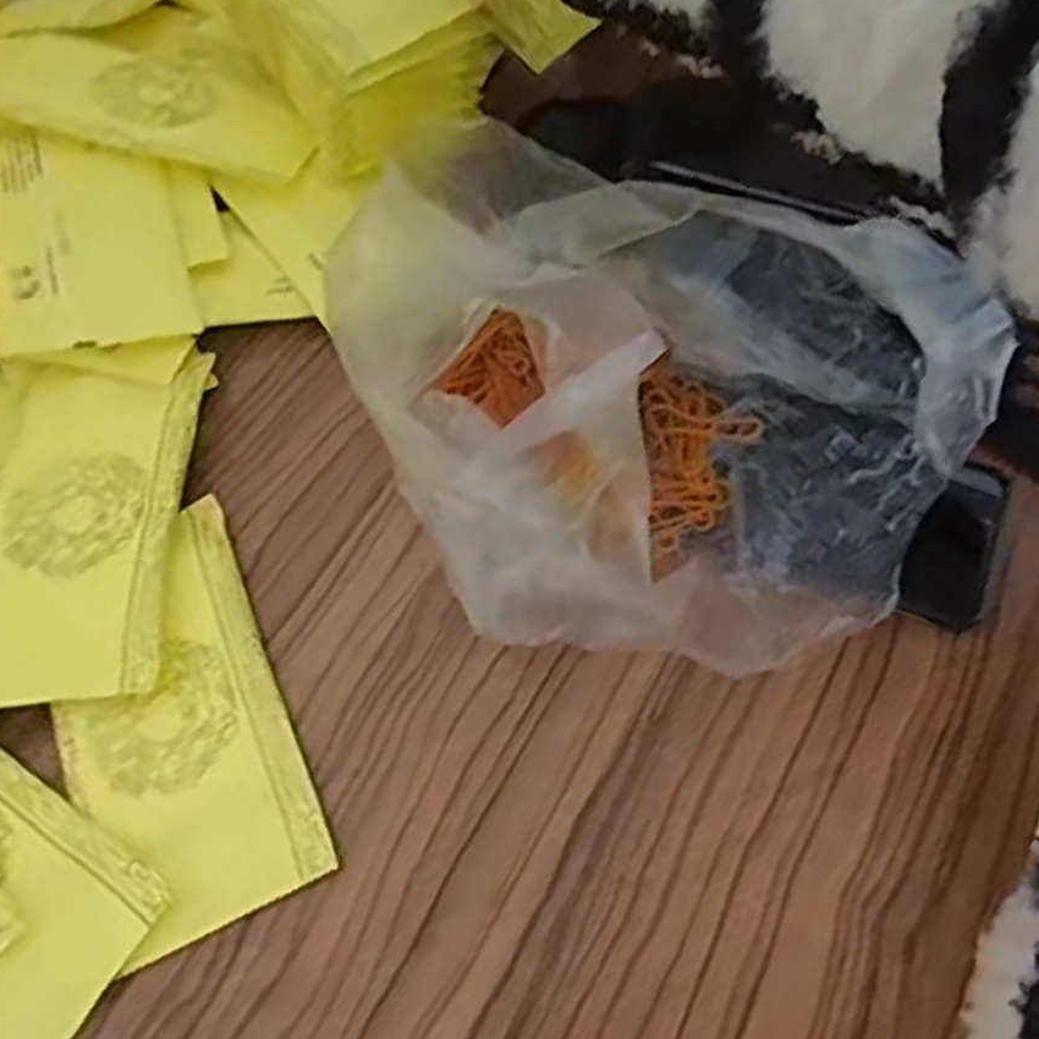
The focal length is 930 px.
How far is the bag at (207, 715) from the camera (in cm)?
36.7
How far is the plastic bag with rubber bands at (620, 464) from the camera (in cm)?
34.7
